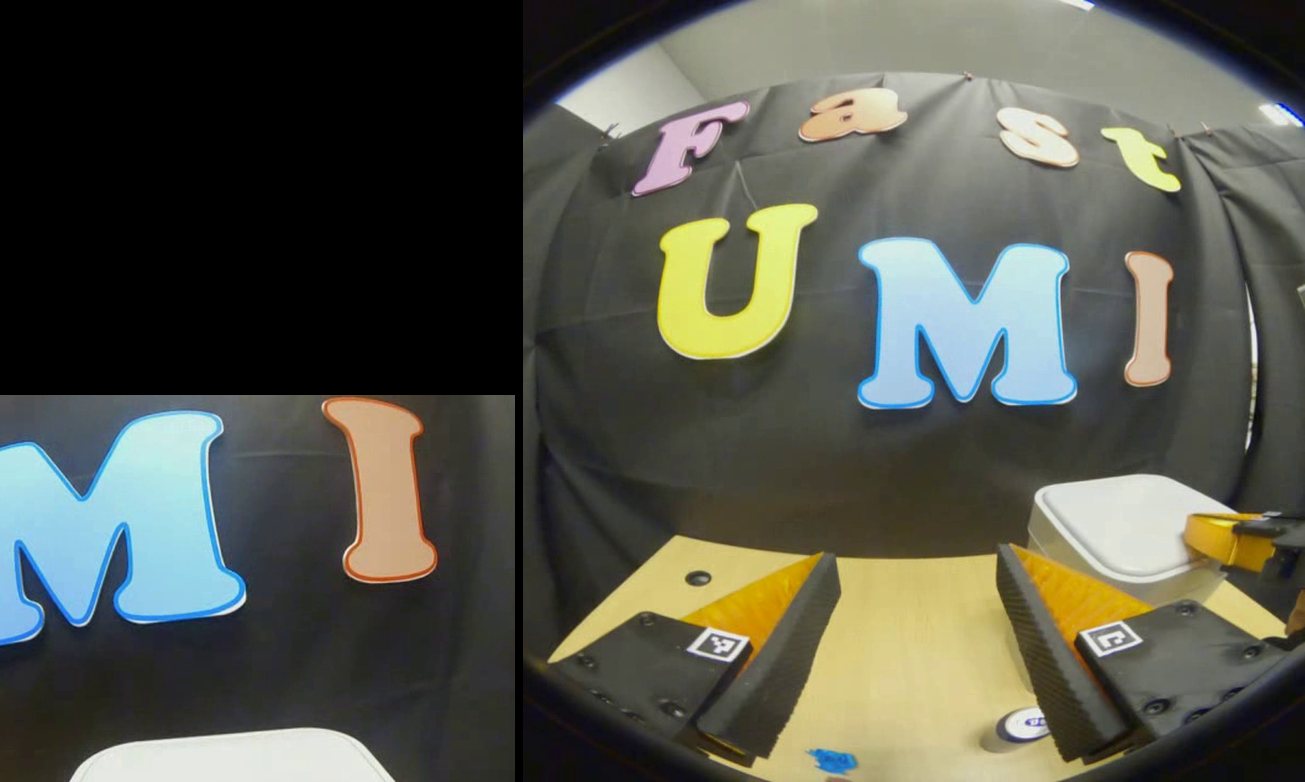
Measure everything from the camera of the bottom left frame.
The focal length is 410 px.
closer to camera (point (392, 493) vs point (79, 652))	Point (79, 652).
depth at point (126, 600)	44.3 centimetres.
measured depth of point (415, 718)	53.9 centimetres.
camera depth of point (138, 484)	45.4 centimetres.
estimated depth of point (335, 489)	50.0 centimetres.
